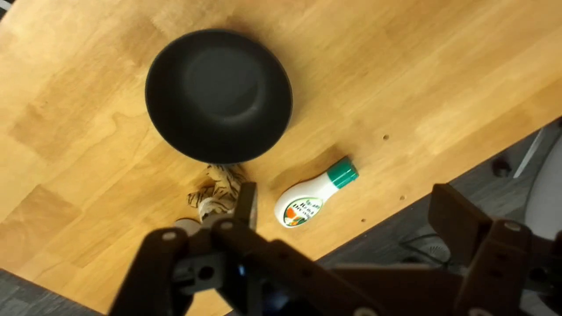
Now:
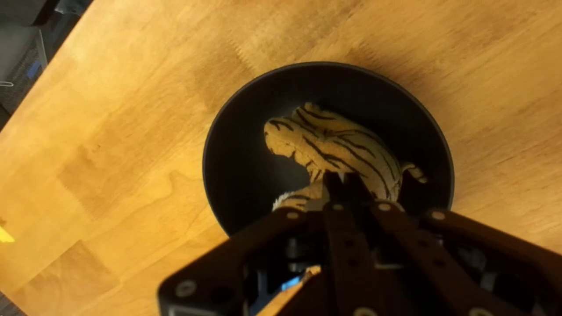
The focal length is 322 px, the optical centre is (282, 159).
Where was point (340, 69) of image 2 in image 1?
[222, 32]
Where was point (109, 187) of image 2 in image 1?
[61, 134]
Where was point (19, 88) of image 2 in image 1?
out of view
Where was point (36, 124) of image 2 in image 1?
out of view
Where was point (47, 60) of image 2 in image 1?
out of view
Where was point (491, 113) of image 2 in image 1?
[313, 50]
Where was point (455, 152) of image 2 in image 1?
[298, 75]
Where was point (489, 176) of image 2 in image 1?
[318, 87]
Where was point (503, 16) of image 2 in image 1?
out of view
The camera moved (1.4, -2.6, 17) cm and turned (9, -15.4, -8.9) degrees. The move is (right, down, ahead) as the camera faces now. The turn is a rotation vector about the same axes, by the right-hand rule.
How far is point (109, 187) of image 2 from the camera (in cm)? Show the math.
Match in image 1: (61, 134)
Lens distortion: small
Corrected for the turn = (61, 134) rotated by (-9, 15.4, 8.9) degrees = (173, 161)
Shift in x = 173 - 109 = 64 px
Pixels from centre = 173 - 282 = -109 px
Depth = (focal length · move right - pixels from centre · move ahead) / shift = (322 · 1.4 - (-109) · 17) / 64 = (450.8 - (-1853)) / 64 = 2303.8 / 64 = 36.0 cm
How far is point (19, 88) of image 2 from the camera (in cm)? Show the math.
Match in image 1: out of view, so can't triangulate
Estimated depth ≈ 126.2 cm
